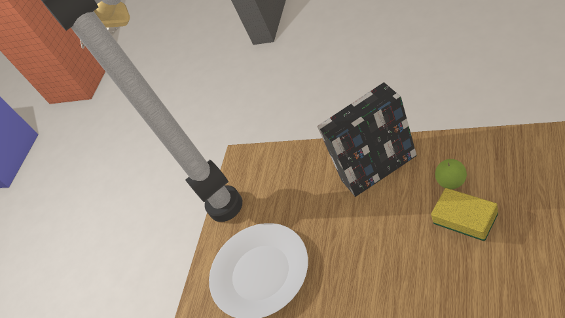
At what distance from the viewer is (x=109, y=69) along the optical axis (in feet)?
3.766

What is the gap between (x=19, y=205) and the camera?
271.6cm

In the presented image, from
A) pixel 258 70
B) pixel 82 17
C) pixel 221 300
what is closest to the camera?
pixel 82 17

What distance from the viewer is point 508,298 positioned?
108.0 cm

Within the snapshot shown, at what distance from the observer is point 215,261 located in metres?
1.333

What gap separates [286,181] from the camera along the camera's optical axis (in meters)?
1.437

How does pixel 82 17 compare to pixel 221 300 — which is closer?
pixel 82 17

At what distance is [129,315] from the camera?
211.7 cm

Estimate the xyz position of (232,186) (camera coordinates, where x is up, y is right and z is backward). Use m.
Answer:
(-0.071, -0.128, -1.487)

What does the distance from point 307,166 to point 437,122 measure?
3.010 feet

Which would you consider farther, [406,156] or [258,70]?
[258,70]

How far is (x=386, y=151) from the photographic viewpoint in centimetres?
128.9

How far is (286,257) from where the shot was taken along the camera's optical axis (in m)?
1.295

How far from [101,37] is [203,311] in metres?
0.623

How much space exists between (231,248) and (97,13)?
61.6 cm

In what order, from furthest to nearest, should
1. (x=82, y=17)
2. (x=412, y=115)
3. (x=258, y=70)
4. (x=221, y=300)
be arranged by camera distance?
(x=258, y=70) > (x=412, y=115) > (x=221, y=300) > (x=82, y=17)

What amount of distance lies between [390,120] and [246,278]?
0.471 m

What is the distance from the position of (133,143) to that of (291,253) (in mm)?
1618

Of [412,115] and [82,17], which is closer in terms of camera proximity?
[82,17]

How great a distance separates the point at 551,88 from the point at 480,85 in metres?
0.249

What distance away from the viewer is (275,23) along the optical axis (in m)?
2.849

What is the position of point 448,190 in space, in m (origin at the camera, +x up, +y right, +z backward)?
(-0.066, 0.350, -1.220)

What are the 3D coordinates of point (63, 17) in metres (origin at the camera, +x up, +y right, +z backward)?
(0.259, -0.401, -1.060)
